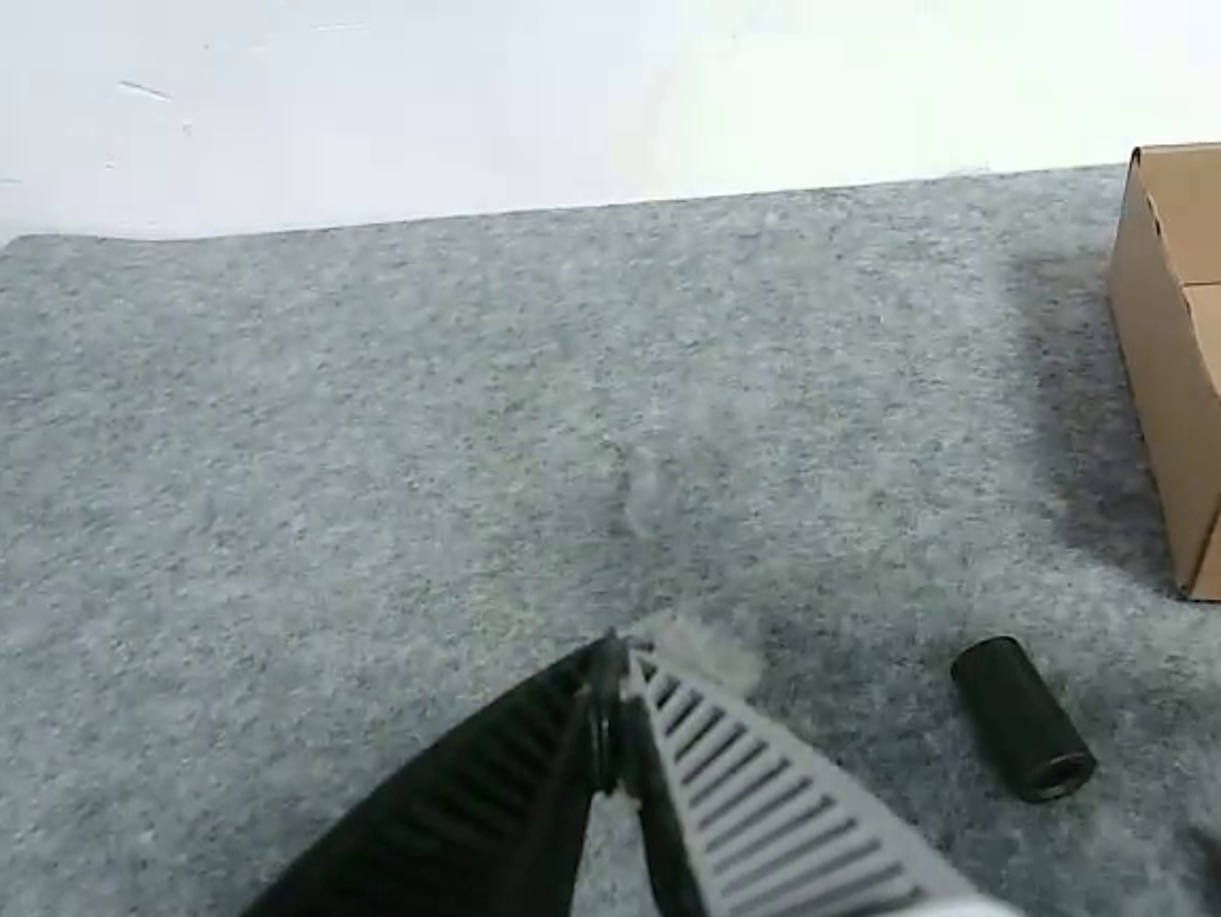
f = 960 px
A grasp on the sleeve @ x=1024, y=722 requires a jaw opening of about 19mm.
